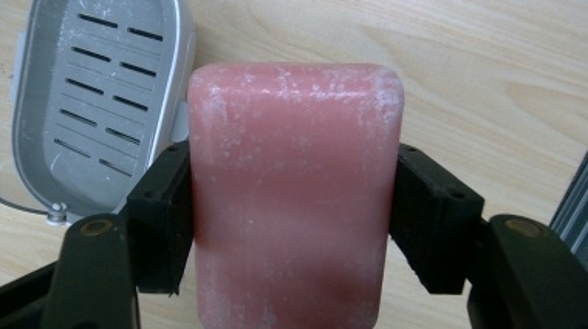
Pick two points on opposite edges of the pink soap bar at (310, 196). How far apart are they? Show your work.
Physical size ≈ 4.5 cm
Endpoints: (195, 196), (390, 196)
Size in pixels = 390 - 195 = 195 px
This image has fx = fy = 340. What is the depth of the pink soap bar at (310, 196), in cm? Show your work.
Distance = focal length * physical size / size in pixels = 340 * 4.5 / 195 = 7.8 cm
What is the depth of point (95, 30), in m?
0.165
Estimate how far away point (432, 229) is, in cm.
7.1
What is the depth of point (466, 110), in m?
0.191
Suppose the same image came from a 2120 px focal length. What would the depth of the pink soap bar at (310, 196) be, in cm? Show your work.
Distance = focal length * physical size / size in pixels = 2120 * 4.5 / 195 = 48.9 cm
